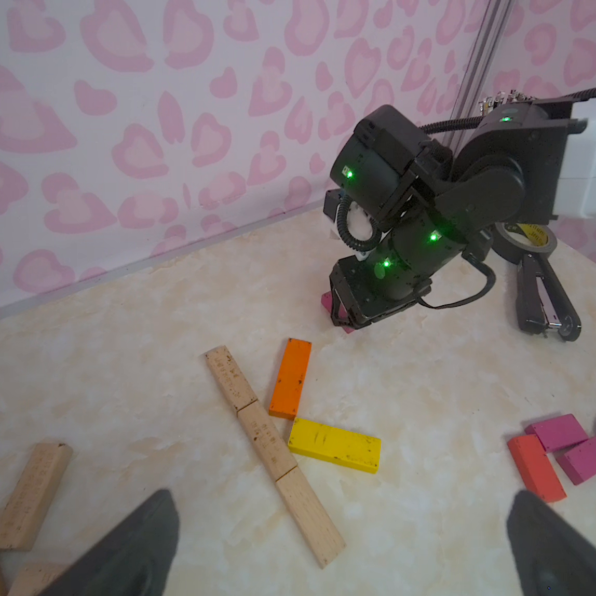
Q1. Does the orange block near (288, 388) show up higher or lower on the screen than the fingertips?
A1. Higher

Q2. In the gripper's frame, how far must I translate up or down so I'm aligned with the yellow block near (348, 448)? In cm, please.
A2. Down by 18.0 cm

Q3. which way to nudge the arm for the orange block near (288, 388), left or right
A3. Left

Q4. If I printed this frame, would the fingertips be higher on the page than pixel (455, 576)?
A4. Yes

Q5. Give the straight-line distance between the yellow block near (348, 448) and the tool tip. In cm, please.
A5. 25.8 cm

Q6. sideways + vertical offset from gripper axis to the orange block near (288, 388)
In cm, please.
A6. Left by 5.7 cm and down by 15.1 cm

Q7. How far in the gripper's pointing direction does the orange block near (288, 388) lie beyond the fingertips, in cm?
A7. 23.6 cm

